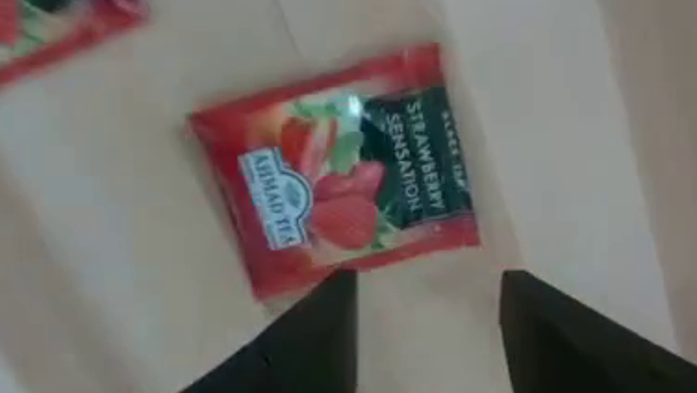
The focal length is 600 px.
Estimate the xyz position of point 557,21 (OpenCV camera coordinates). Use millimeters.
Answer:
(61, -51, 171)

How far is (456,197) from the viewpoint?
7.33 inches

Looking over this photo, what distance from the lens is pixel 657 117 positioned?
0.182 meters

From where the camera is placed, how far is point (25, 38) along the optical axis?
16.8 centimetres

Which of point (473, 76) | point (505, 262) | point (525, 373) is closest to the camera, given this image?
point (525, 373)

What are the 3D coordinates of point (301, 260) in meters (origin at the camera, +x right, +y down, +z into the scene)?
(-0.015, 0.020, 0.193)

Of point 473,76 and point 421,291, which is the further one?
point 421,291

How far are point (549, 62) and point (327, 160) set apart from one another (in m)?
0.072

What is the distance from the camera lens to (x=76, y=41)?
6.67 inches

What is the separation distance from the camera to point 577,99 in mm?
179

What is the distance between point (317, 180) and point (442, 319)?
66mm

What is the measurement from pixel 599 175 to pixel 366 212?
0.075m

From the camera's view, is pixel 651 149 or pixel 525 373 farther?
pixel 651 149

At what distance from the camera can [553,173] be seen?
18.7 centimetres

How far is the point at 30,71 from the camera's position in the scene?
17.3 cm

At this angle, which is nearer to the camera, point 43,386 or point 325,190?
point 325,190

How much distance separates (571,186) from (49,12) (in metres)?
0.162

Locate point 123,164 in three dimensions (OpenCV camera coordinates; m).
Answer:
(-0.068, -0.010, 0.184)

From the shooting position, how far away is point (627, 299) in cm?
20.3

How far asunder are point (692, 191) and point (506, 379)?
0.090 meters

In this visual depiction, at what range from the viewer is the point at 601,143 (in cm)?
18.4

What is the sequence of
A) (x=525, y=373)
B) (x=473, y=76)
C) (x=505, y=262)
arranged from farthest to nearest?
(x=505, y=262) → (x=473, y=76) → (x=525, y=373)

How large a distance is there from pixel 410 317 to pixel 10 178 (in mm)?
133
